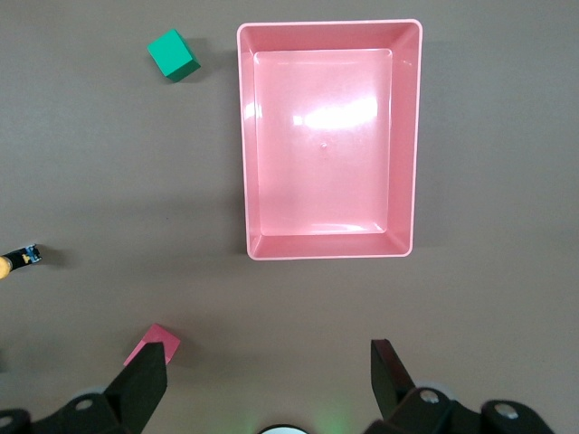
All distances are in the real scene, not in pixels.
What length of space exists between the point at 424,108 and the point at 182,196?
42.4cm

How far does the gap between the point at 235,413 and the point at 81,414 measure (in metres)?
0.67

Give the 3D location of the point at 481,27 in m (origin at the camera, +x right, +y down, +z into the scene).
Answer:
(0.293, -0.295, 0.535)

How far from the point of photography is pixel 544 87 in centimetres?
55.2

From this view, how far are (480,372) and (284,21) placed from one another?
0.71m

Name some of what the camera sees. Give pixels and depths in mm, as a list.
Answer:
- tray (412, 136): 482 mm

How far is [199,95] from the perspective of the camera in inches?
21.98

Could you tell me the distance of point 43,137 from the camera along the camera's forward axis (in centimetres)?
57.2

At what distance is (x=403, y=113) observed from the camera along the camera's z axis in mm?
510

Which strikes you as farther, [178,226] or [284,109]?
[178,226]

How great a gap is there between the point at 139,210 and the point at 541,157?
0.68 m

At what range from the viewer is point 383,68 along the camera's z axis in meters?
0.55

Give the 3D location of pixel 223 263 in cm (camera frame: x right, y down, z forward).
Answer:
(-11.9, 7.9, 61.6)

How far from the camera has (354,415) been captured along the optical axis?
68.1 cm

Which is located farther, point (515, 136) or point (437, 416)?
point (515, 136)

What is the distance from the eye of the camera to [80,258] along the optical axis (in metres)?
0.61

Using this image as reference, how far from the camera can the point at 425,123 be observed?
56.6 centimetres

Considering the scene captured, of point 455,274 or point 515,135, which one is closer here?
point 515,135
